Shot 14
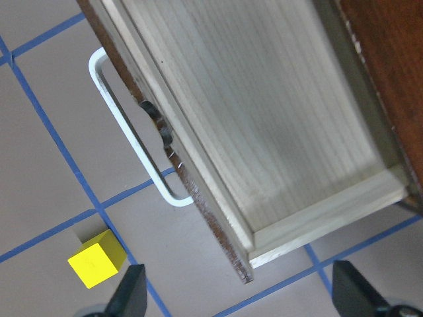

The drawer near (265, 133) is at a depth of 12.2 inches.
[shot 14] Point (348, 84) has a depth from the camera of 11.8 inches.
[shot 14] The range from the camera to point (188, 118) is 12.0 inches.
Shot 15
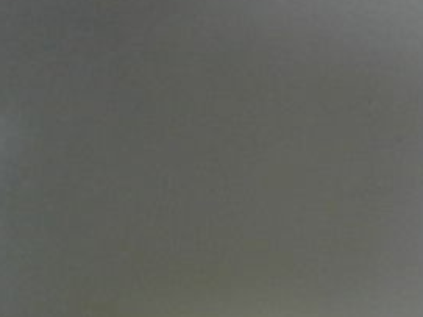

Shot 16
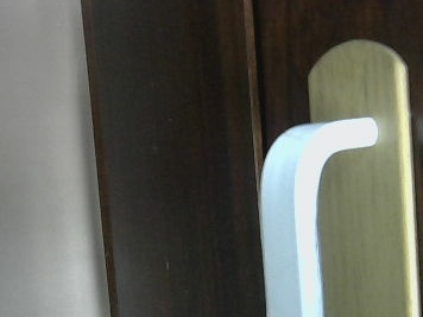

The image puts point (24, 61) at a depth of 9.9 inches.
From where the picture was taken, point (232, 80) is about 7.5 inches away.
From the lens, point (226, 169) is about 7.8 inches away.
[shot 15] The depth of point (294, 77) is 6.0 inches.
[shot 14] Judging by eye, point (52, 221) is 17.8 inches from the camera.
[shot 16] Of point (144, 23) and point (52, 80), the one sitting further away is point (52, 80).
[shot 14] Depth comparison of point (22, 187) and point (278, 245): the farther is point (22, 187).
